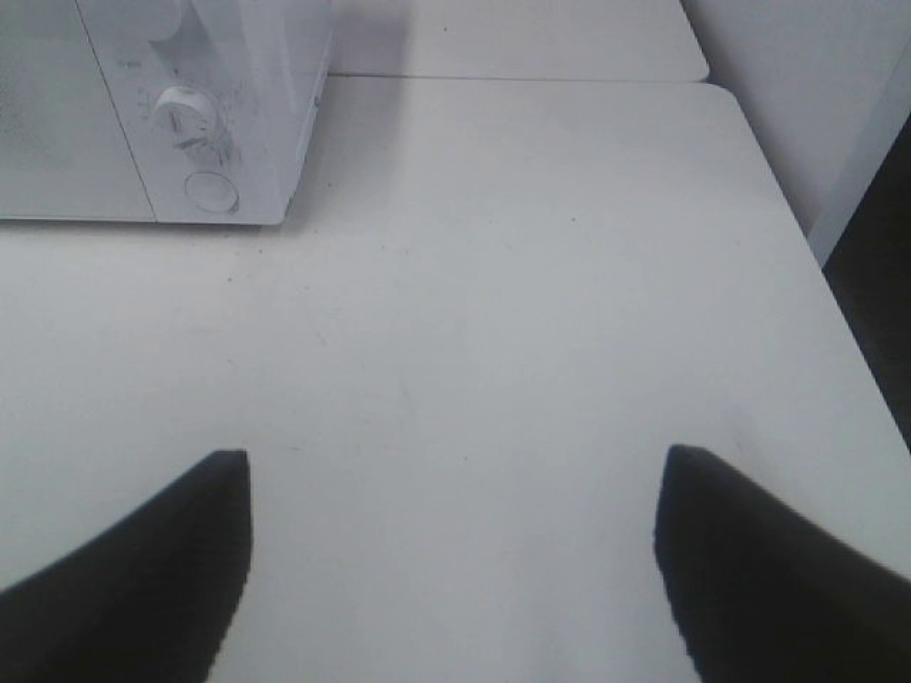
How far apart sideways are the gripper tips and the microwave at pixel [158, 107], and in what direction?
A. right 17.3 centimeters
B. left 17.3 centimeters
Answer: B. left 17.3 centimeters
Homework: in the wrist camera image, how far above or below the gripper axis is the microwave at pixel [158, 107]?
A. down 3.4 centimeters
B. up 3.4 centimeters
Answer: B. up 3.4 centimeters
